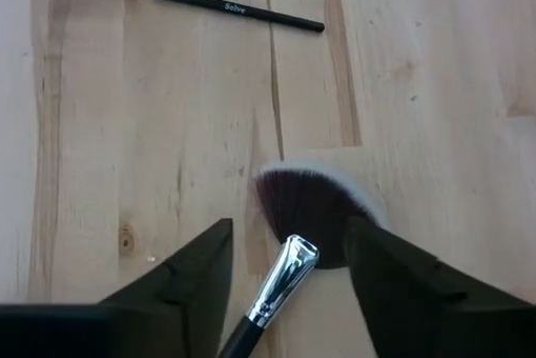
Checking alignment with the fan brush at (304, 216): does the arm go left or right? Tell me briefly.
Answer: right
Along the line the hand is pointing, how far ahead of the fingertips does the fan brush at (304, 216) lie? I need it in m. Roughly is fine. Tell me briefly.
Answer: The fan brush at (304, 216): 0.06 m.
